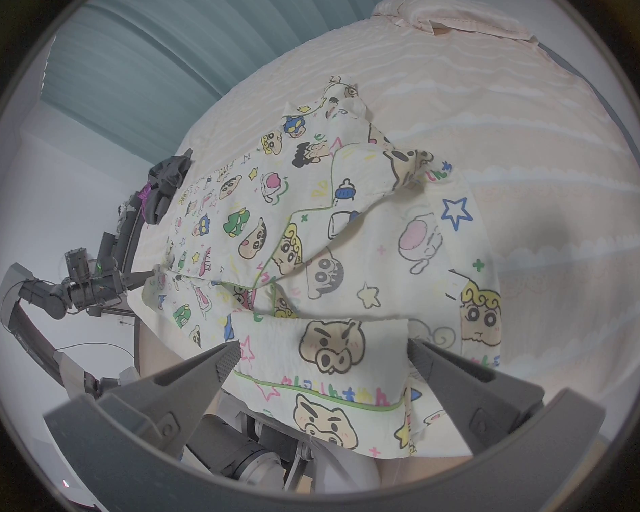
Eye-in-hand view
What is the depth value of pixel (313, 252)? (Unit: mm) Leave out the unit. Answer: 151
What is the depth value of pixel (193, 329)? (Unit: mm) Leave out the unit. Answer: 221
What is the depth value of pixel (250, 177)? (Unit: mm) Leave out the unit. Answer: 258
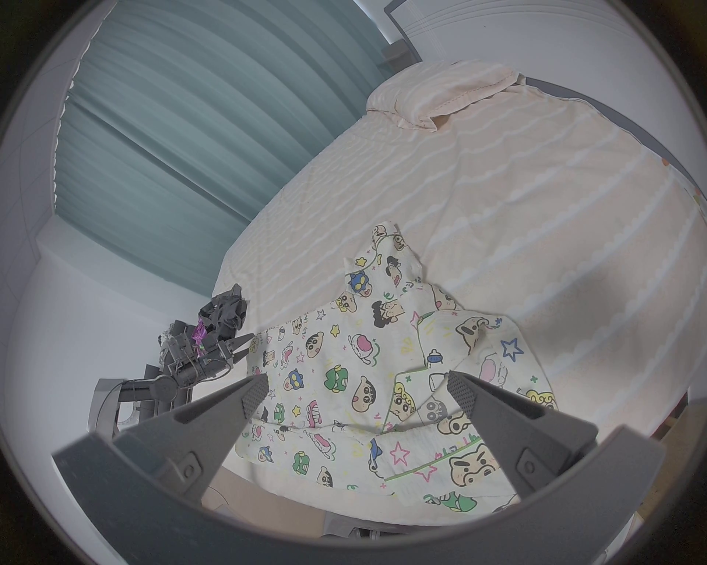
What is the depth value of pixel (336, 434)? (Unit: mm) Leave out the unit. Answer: 246
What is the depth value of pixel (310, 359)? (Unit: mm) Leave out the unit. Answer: 335
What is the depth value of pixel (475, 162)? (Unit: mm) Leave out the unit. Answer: 294
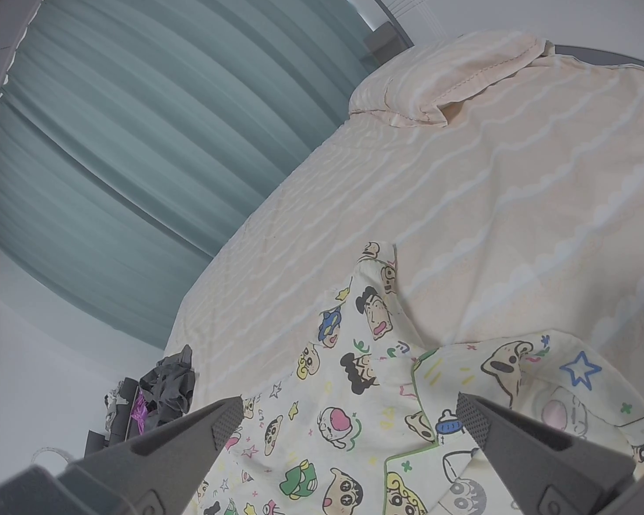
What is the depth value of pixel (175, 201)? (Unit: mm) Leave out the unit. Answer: 1358
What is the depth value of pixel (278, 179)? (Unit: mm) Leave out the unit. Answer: 1391
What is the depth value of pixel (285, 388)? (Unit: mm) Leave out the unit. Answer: 266
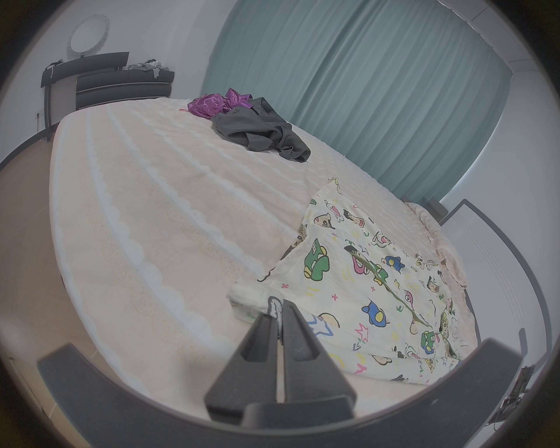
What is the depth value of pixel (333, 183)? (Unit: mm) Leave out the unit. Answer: 325
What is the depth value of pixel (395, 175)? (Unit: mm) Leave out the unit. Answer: 1247
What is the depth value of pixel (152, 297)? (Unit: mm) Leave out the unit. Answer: 90
